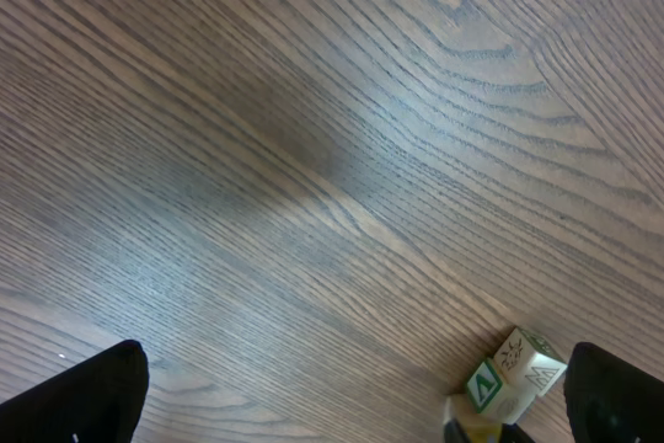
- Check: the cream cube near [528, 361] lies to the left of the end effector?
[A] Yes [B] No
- [B] No
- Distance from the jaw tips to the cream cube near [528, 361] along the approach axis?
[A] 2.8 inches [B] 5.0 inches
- [B] 5.0 inches
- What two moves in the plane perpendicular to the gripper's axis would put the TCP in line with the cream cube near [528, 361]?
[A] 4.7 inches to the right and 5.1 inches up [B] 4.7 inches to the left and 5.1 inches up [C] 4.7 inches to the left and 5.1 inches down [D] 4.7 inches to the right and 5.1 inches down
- [D] 4.7 inches to the right and 5.1 inches down
